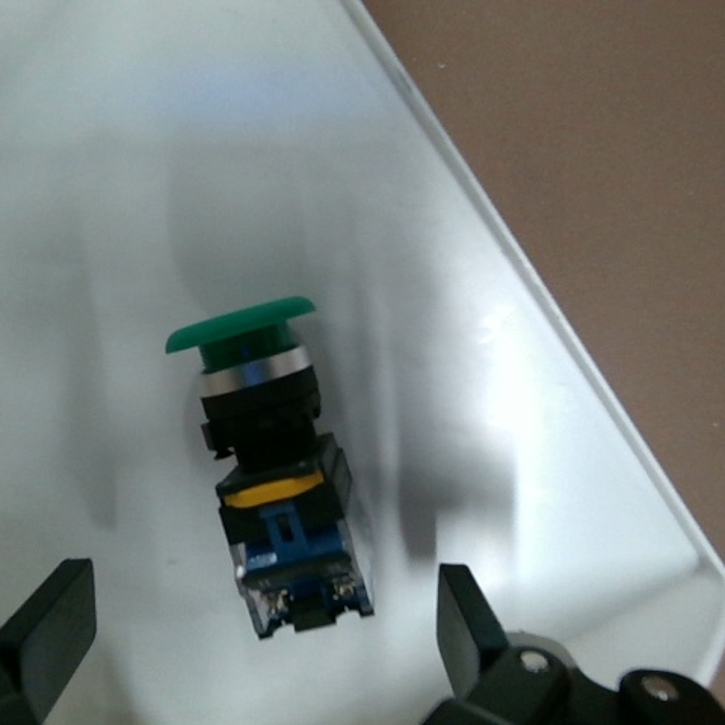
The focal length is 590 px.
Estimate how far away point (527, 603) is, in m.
0.17
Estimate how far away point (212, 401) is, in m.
0.14
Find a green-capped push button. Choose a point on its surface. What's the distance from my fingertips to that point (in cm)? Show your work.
Where the fingertips would meet: pixel (271, 577), depth ≈ 16.4 cm
Green-capped push button: pixel (251, 333), depth ≈ 14.4 cm
Ahead = object depth − fingertip depth = 14.4 − 16.4 = -2.0 cm
Right of the fingertips ≈ -0.4 cm
Down from the fingertips ≈ -6.8 cm
Distance = √(ahead² + right² + down²) = √((-2.0)² + (-0.4)² + (-6.8)²) = 7.1 cm
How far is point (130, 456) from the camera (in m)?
0.18
